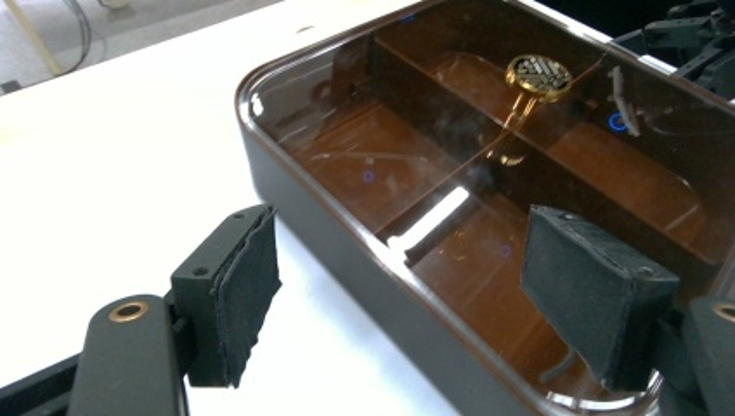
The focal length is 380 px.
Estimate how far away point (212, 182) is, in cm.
25.3
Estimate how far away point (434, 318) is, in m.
0.15
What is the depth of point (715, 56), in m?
0.27
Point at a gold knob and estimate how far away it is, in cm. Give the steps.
Position in the image: (539, 73)
Endpoints: (511, 62), (568, 91)
Size in the image = sqrt((568 - 511)^2 + (91 - 62)^2) = 64 px
Real size ≈ 3.2 cm
Distance from the camera = focal length * real size / size in the image = 380 * 3.2 / 64 = 19.0 cm
